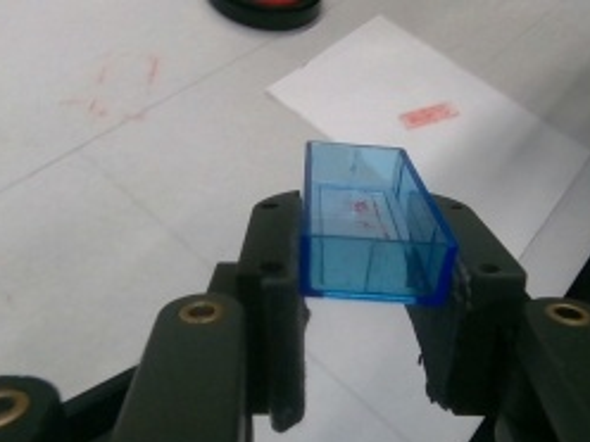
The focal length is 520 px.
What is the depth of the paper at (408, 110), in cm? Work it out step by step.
Real size ≈ 14.7 cm
Endpoints: (322, 55), (555, 204)
Size in pixels = √((555 - 322)² + (204 - 55)²) = 277 px
Depth = focal length × real size / size in pixels = 520 × 14.7 / 277 = 27.6 cm
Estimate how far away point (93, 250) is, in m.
0.200
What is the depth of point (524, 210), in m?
0.254
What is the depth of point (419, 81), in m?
0.287
